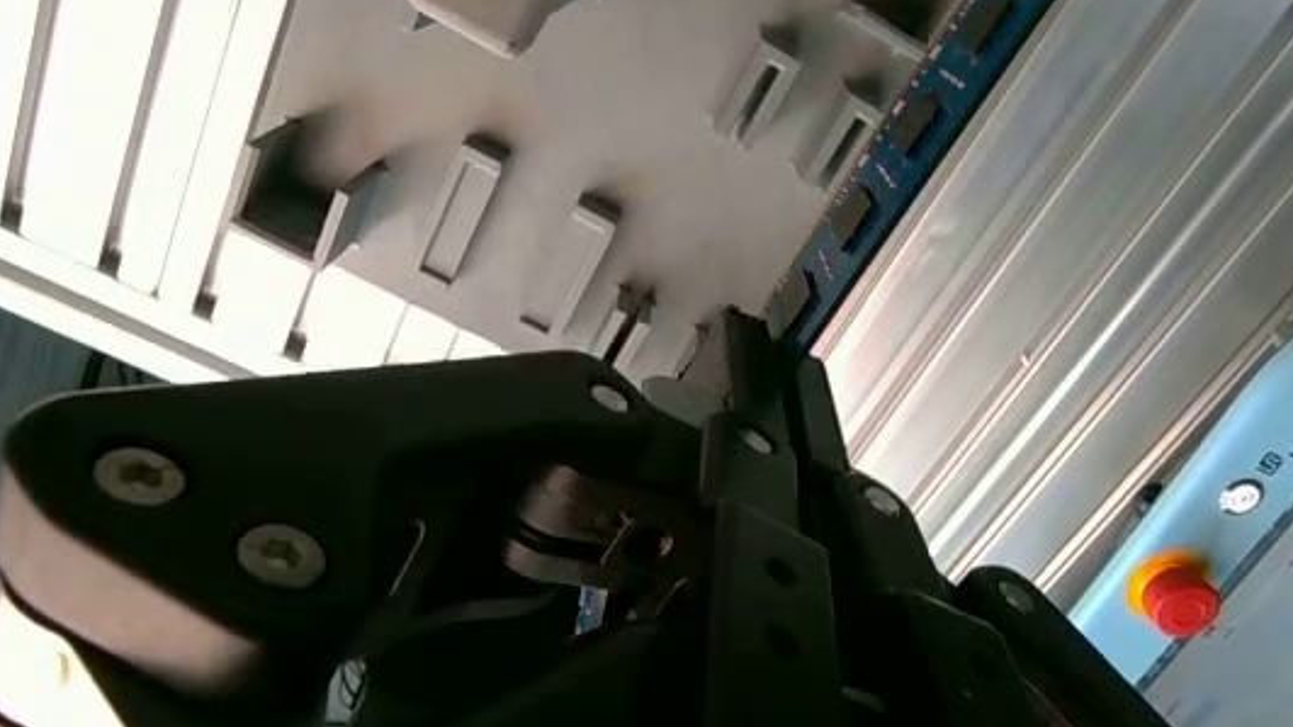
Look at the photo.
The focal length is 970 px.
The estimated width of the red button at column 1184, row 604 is 1 in.
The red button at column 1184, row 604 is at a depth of 16 in.
